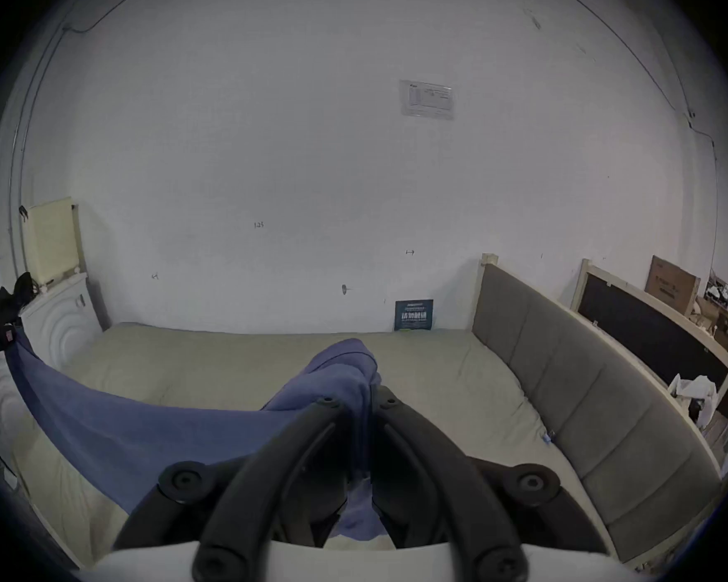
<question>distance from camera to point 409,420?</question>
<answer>7.7 cm.</answer>
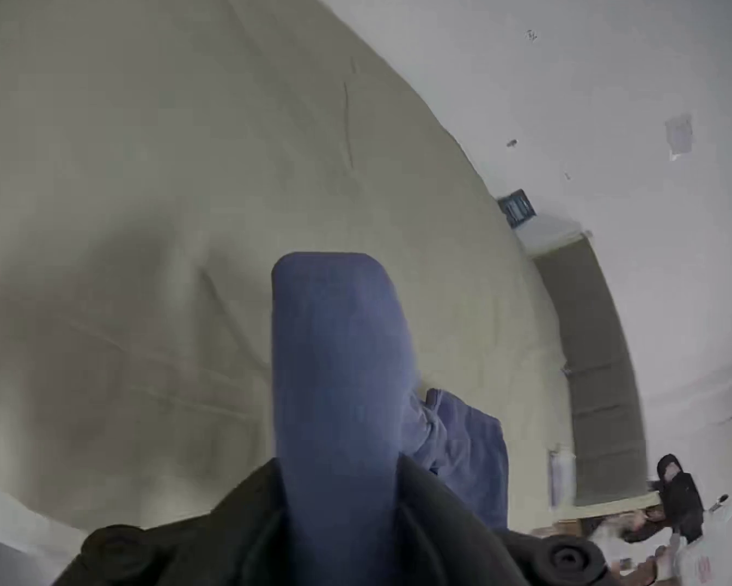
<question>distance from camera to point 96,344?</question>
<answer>12.7 cm.</answer>
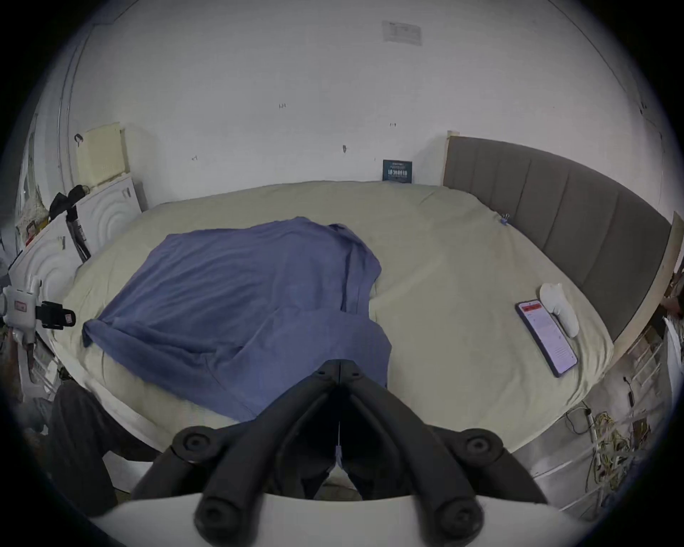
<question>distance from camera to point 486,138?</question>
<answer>87.0 cm.</answer>
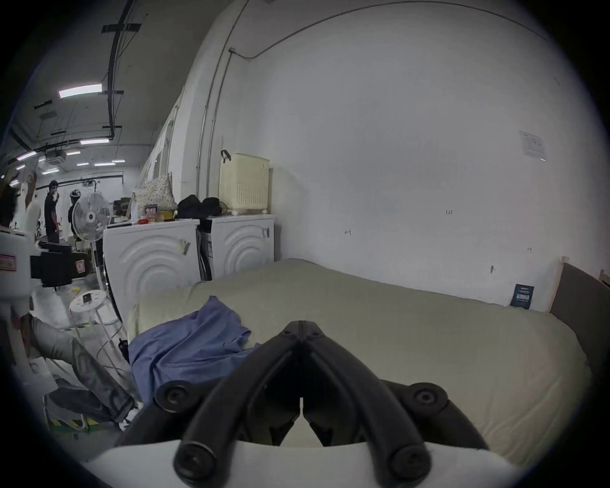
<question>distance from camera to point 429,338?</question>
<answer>47.1 cm.</answer>
